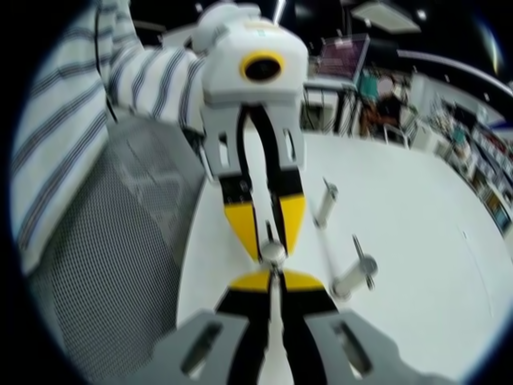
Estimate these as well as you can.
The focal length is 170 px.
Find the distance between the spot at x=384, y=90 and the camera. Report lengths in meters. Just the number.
1.422

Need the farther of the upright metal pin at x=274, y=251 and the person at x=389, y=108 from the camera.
person

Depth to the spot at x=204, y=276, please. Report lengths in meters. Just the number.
0.165

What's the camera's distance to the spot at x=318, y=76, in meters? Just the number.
0.664

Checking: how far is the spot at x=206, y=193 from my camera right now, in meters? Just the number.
0.271

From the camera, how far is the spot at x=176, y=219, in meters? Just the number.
0.223

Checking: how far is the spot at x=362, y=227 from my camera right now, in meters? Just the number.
0.226

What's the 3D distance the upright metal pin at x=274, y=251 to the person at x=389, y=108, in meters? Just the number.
2.307

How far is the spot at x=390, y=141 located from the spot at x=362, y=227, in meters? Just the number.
2.133

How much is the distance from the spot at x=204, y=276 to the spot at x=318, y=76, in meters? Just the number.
0.906

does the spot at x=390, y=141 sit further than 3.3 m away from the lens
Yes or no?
no

